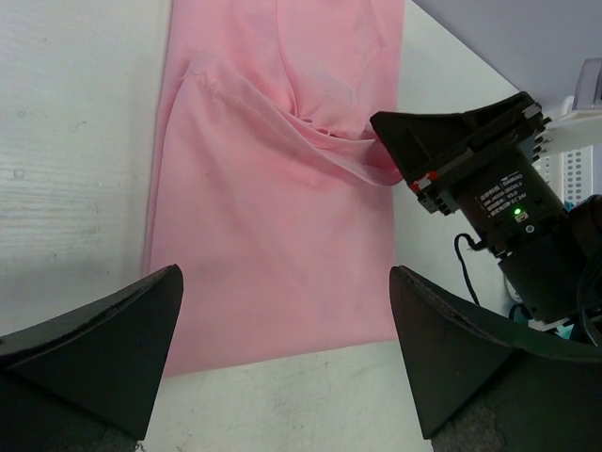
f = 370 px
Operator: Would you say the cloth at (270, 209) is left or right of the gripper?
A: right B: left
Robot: B: left
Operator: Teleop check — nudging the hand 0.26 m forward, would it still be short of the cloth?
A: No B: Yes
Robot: A: No
